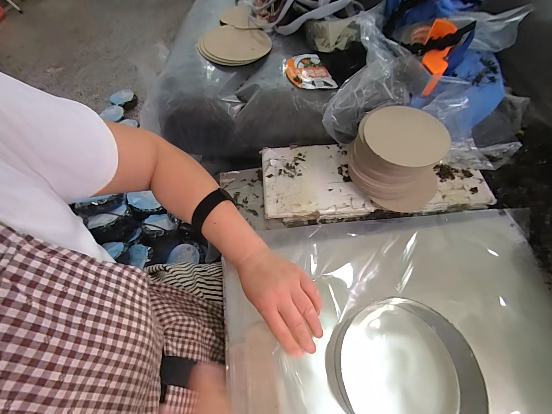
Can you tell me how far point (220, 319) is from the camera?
0.45m

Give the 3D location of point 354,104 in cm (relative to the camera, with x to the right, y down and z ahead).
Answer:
(15.6, -20.2, 48.8)

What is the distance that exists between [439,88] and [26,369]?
26.00 inches

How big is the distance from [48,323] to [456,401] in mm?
472

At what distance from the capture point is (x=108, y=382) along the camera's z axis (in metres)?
0.19

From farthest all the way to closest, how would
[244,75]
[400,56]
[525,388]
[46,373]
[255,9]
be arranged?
1. [255,9]
2. [244,75]
3. [400,56]
4. [525,388]
5. [46,373]

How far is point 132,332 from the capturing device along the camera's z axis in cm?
21.4

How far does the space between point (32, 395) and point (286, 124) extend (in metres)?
0.52

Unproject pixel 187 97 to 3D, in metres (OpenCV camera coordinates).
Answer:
(-0.183, -0.227, 0.513)

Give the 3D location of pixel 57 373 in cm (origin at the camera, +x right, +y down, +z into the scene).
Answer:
(-14.1, 10.8, 16.1)

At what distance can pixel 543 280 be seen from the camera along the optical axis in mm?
422

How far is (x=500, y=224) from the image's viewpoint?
18.56 inches

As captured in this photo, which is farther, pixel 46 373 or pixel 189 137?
pixel 189 137

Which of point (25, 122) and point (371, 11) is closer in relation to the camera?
point (25, 122)

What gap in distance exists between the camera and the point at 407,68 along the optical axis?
1.606ft

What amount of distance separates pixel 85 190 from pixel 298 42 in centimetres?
56.9

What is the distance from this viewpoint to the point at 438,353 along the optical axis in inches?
14.55

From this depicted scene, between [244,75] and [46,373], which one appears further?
[244,75]

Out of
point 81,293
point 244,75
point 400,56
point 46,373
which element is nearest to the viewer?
point 46,373

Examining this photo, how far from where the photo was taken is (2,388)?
14.1 centimetres

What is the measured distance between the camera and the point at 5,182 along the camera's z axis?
17.7cm

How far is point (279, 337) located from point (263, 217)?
0.24m

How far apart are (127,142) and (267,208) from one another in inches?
10.16
